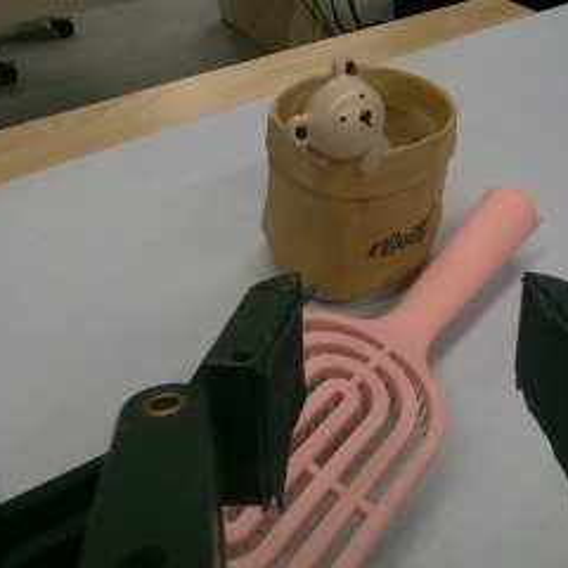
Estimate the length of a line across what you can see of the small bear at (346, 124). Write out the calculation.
Real size ≈ 3.1 cm
Opposite edges: (317, 163), (373, 89)
Apparent size = √((373 - 317)² + (163 - 89)²) = 93 px
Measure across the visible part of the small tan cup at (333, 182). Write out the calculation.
Real size ≈ 7.2 cm
Opposite edges: (267, 179), (440, 188)
Apparent size = √((440 - 267)² + (188 - 179)²) = 173 px
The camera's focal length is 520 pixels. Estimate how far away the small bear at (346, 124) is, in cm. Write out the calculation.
Depth = focal length · real size / apparent size = 520 · 3.1 / 93 = 17.3 cm
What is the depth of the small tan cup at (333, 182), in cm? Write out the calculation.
Depth = focal length · real size / apparent size = 520 · 7.2 / 173 = 21.6 cm
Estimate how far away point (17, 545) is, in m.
0.06
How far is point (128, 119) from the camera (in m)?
0.37
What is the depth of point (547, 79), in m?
0.41
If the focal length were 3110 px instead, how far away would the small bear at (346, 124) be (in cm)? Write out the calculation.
Depth = focal length · real size / apparent size = 3110 · 3.1 / 93 = 103.7 cm
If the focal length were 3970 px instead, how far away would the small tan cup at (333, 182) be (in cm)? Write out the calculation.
Depth = focal length · real size / apparent size = 3970 · 7.2 / 173 = 165.2 cm
